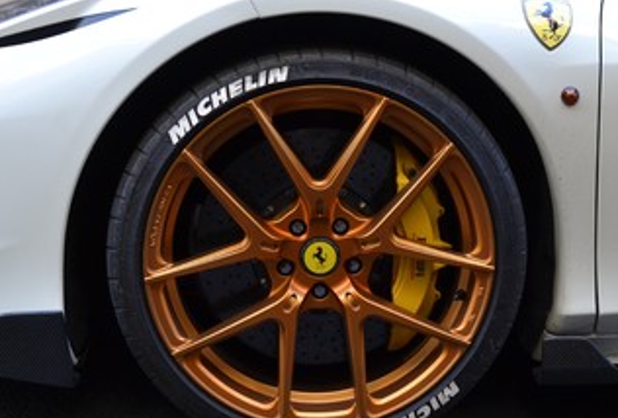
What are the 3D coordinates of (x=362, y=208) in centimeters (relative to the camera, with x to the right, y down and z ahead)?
(12, 0, 296)

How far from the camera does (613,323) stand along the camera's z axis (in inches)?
116

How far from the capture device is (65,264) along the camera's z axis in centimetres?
293

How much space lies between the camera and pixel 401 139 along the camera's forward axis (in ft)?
9.75

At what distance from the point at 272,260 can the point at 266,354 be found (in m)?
0.25

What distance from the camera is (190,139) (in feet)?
9.34

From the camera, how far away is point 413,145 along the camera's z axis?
2.96 metres

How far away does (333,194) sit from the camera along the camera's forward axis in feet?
9.50

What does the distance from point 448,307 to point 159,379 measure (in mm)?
645

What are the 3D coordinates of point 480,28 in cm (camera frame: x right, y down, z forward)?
(36, -38, 284)

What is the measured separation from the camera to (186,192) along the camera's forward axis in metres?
2.96

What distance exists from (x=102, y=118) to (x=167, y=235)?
292mm

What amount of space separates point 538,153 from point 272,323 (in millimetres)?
692

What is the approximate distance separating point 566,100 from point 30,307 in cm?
120

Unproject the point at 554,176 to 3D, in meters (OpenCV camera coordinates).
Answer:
(0.52, -0.07, 2.87)

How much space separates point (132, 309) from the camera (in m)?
2.88

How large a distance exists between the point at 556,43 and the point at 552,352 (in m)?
0.67

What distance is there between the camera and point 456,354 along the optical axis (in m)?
2.96
